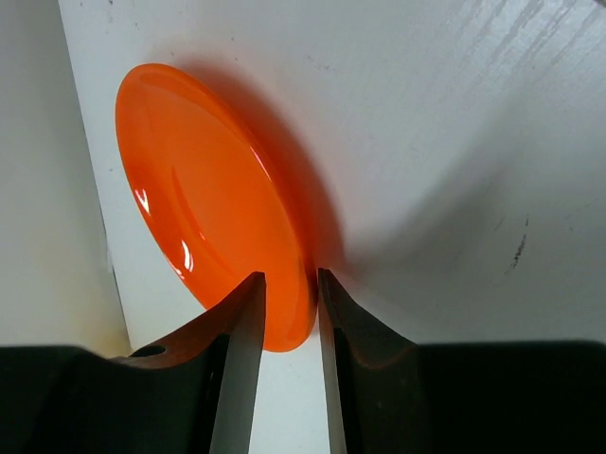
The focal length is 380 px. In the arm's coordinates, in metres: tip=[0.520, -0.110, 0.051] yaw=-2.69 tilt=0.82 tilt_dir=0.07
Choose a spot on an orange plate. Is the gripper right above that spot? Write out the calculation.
Orange plate: pixel (218, 213)
Going straight down, the gripper lands at: (308, 267)
Offset right in the picture ≈ -0.067 m
Offset up in the picture ≈ -0.002 m
Picture right, in the arm's axes = (cos(yaw), sin(yaw)) = (cos(-2.69), sin(-2.69)) = (-0.900, -0.436)
Picture up, in the arm's axes = (-sin(yaw), cos(yaw)) = (0.436, -0.900)
Move = offset right × picture right + offset up × picture up = -0.067 × (-0.900, -0.436) + (-0.002) × (0.436, -0.900) = (0.059, 0.031) m
Goal = tip + move = (0.520, -0.110) + (0.059, 0.031) = (0.579, -0.079) m
Distance to move = √(0.059² + 0.031²) = 0.067 m
Lined up (within 0.02 m)? 0.067 ≥ 0.02, so no
